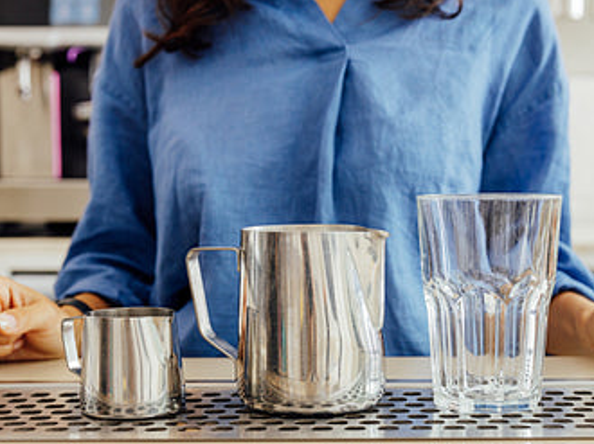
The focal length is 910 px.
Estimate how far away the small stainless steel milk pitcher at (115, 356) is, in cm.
61.4
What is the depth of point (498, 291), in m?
0.628
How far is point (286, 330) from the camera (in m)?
0.595
